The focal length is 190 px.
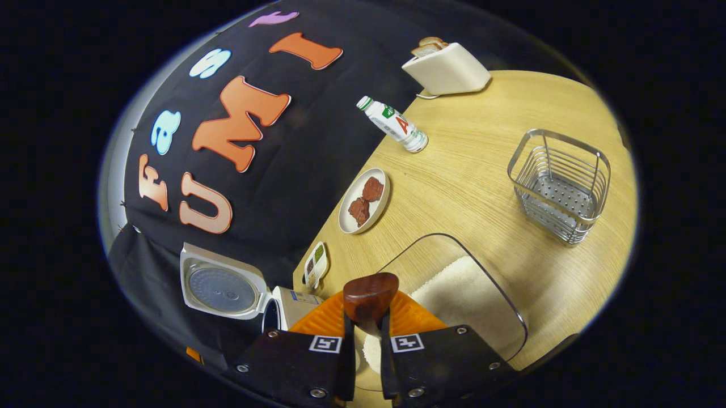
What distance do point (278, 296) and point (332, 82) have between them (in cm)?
78.2

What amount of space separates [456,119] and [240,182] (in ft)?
2.64

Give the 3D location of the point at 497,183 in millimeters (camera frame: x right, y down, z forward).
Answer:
(199, -42, 219)

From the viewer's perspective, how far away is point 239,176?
0.62 meters

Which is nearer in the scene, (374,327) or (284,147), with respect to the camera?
(374,327)

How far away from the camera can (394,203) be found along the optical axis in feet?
1.35

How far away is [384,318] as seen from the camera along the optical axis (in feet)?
0.30

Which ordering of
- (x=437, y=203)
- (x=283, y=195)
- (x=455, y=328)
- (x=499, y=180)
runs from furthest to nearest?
(x=283, y=195) > (x=437, y=203) > (x=499, y=180) > (x=455, y=328)

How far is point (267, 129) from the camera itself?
0.56m

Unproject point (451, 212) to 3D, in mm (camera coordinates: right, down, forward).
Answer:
(142, 9, 273)

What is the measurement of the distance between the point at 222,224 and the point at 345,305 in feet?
3.05

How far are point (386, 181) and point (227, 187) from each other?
68.2cm

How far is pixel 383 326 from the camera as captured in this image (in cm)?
8.3

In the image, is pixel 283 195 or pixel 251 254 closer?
pixel 283 195

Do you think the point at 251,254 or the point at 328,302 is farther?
the point at 251,254

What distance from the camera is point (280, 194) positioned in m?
0.73

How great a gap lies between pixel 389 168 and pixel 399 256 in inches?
11.31

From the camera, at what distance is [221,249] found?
30.87 inches

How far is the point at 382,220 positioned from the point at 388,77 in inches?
24.92

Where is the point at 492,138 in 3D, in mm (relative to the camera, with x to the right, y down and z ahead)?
(231, -143, 247)

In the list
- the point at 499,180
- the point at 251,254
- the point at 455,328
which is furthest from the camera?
the point at 251,254

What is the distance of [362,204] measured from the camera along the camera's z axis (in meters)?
0.50

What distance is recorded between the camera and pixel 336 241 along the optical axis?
0.57m
